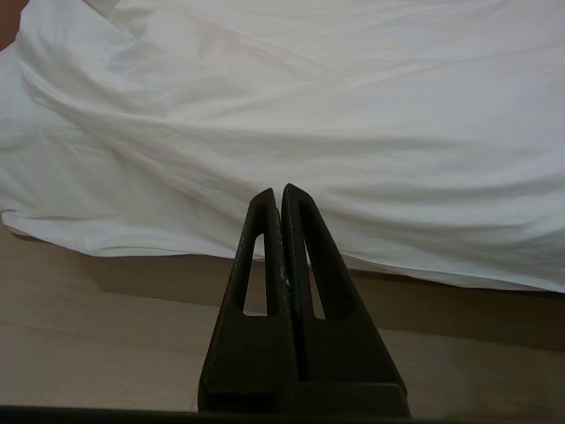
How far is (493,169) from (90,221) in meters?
0.662

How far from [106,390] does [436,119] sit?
0.839 m

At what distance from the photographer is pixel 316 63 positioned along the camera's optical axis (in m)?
0.579

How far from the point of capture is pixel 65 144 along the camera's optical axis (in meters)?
0.607

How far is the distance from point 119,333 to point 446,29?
924 millimetres

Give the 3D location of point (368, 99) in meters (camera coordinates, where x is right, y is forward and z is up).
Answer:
(0.103, 0.484, 0.138)

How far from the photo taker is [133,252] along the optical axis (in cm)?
69.0

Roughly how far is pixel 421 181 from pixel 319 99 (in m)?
0.160

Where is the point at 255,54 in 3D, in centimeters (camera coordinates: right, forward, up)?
(-3.9, 54.8, 22.4)

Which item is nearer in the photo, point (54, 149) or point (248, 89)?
point (248, 89)

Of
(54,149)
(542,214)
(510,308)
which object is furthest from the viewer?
(510,308)

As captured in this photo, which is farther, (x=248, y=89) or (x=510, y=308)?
(x=510, y=308)

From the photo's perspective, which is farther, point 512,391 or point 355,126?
point 512,391

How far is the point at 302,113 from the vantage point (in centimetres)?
48.1

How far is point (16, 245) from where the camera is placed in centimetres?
110.0

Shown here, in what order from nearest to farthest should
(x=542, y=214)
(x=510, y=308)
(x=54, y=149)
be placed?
(x=542, y=214) < (x=54, y=149) < (x=510, y=308)

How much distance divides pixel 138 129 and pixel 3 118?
0.310m

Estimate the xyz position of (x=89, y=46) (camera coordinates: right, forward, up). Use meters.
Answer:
(-0.280, 0.535, 0.241)

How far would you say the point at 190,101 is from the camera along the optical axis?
19.55 inches

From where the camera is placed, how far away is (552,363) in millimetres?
873

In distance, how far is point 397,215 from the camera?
471mm

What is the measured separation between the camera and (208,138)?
1.577 feet

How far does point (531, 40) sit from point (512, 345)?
2.125 feet
